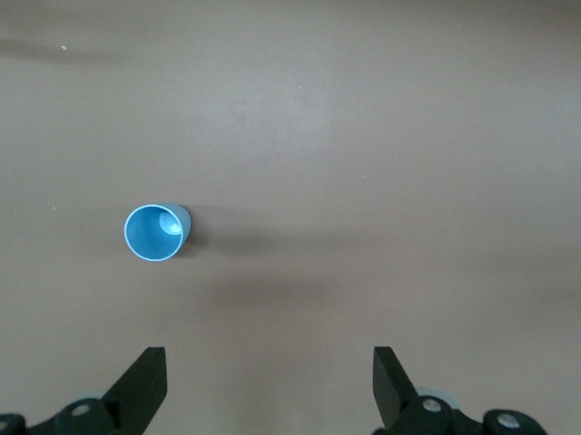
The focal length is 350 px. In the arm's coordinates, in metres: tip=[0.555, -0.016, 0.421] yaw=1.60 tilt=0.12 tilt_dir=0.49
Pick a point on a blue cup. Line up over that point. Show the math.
Blue cup: at (158, 228)
Where the gripper would land: (273, 210)
Gap right in the picture: about -0.183 m
Gap up in the picture: about -0.022 m
Picture right, in the arm's axes = (cos(yaw), sin(yaw)) = (cos(1.60), sin(1.60)) = (-0.029, 1.000)
Picture up, in the arm's axes = (-sin(yaw), cos(yaw)) = (-1.000, -0.029)
Move = gap right * picture right + gap up * picture up = -0.183 * (-0.029, 1.000) + (-0.022) * (-1.000, -0.029) = (0.027, -0.182) m
Goal = tip + move = (0.555, -0.016) + (0.027, -0.182) = (0.582, -0.198) m
Length of the move = sqrt(0.027^2 + (-0.182)^2) = 0.184 m
Already lined up (within 0.02 m)? 0.184 >= 0.02, so no
